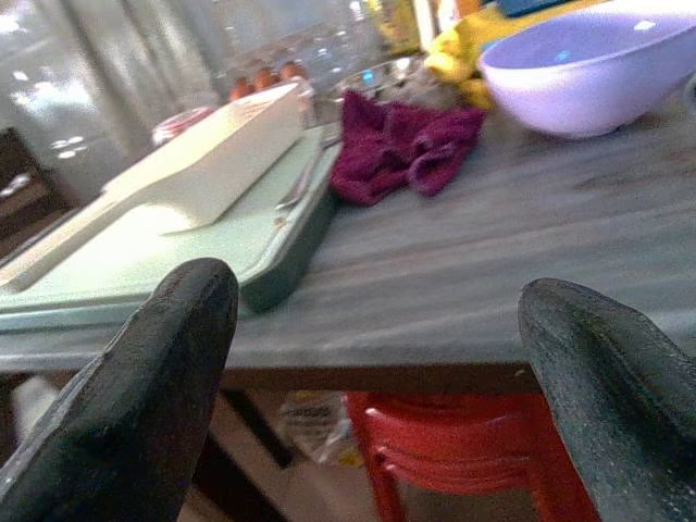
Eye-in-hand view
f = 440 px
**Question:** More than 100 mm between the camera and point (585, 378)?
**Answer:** Nope.

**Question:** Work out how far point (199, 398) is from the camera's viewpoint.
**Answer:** Roughly 76 mm.

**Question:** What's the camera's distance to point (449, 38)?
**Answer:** Roughly 429 mm.

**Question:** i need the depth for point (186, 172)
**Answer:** Roughly 318 mm.

